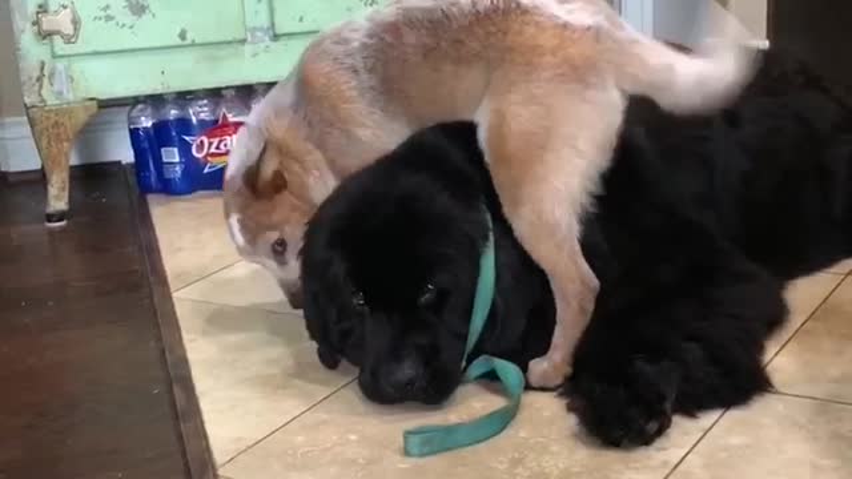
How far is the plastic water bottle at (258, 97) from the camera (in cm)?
285.0
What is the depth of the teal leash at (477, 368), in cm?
144.2
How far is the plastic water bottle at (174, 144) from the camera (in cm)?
273.4
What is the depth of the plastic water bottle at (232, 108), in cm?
279.9
